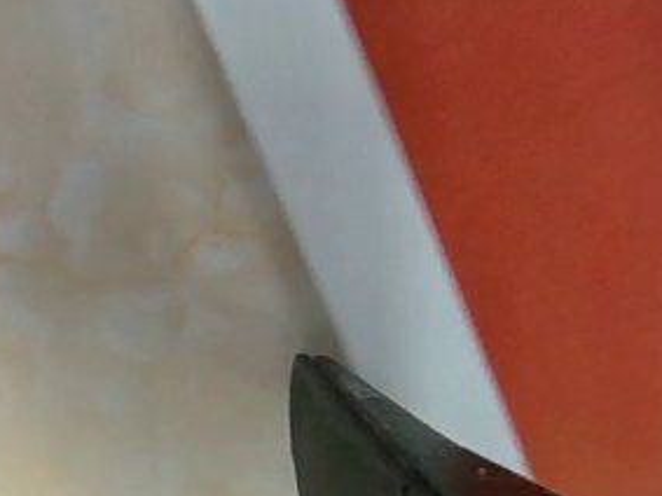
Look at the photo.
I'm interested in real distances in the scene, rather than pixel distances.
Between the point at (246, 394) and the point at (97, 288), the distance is 2.9 centimeters.
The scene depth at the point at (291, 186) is 14.4 centimeters.
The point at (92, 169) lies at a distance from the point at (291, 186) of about 3.0 centimeters.
